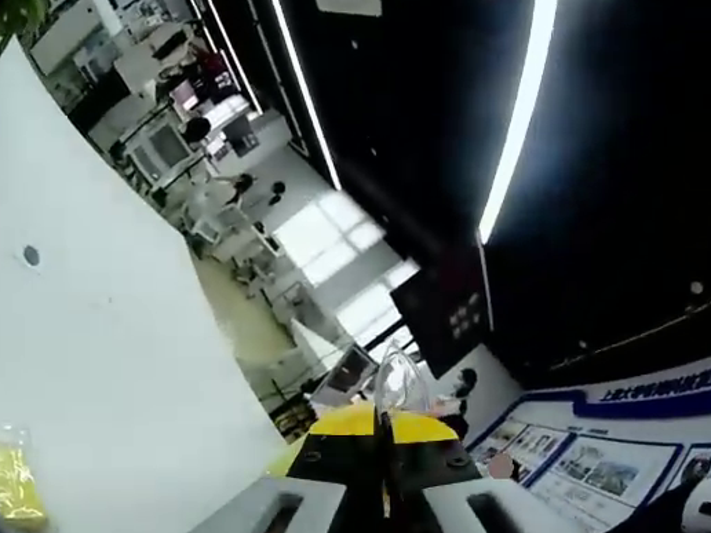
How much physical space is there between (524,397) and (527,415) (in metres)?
0.837

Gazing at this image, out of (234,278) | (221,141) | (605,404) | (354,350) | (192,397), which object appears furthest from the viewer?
(234,278)

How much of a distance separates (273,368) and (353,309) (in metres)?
2.113

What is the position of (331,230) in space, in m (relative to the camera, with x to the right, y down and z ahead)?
(-0.468, -0.688, 5.591)

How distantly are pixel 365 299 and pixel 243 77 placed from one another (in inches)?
216.50

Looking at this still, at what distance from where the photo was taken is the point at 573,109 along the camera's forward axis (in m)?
1.246

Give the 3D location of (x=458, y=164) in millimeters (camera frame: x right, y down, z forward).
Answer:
(1024, -1042, 2705)

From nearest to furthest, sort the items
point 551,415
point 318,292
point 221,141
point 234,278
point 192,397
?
point 192,397, point 551,415, point 221,141, point 234,278, point 318,292

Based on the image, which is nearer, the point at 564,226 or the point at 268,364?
the point at 564,226

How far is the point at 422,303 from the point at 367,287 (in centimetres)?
429.6

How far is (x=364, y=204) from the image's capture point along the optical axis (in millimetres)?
5546

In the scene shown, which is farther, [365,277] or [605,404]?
[365,277]

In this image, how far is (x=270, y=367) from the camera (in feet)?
10.316

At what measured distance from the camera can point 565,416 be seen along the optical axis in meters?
2.047

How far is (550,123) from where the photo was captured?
147.9cm

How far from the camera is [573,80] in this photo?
1.105 m

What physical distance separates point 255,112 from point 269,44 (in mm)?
1885

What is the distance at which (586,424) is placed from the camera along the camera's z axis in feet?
5.223

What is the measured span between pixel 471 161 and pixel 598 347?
2.396 metres

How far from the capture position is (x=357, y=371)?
1.023m

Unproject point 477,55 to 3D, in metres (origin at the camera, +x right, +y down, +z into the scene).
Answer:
(0.839, -1.540, 1.568)

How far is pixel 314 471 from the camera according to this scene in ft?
0.218

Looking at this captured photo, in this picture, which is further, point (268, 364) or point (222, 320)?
point (268, 364)
